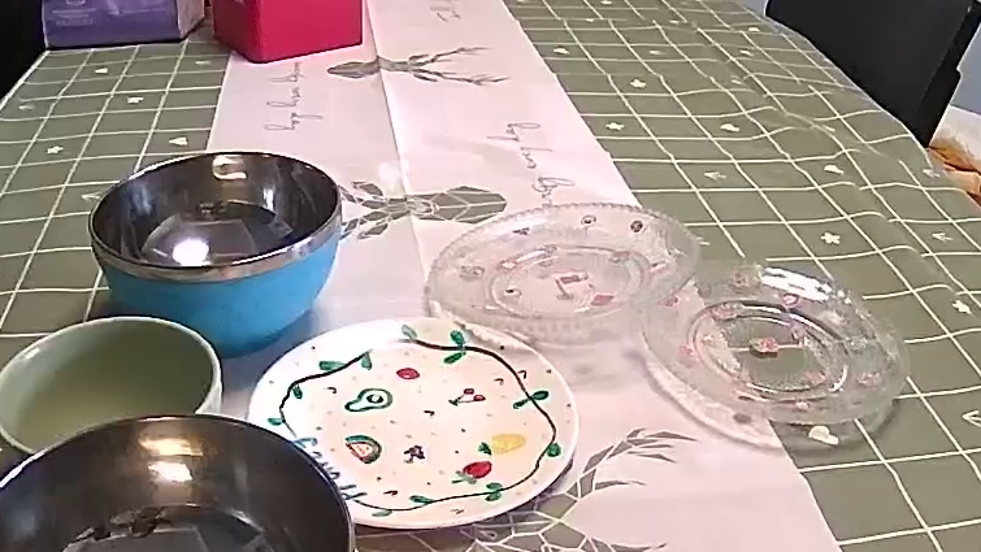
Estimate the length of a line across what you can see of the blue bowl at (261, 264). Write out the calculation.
Physical span ≈ 11.3 cm
Edges: (95, 254), (334, 254)
Span in the image = 334 - 95 = 239 px
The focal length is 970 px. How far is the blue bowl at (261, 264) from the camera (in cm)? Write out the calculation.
Distance from the camera = focal length · physical span / span in the image = 970 · 11.3 / 239 = 45.9 cm
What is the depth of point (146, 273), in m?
0.427
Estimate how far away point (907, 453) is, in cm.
41.7
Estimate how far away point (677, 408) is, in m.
0.448
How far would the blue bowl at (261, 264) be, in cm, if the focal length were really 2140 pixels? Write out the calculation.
Distance from the camera = focal length · physical span / span in the image = 2140 · 11.3 / 239 = 101.2 cm
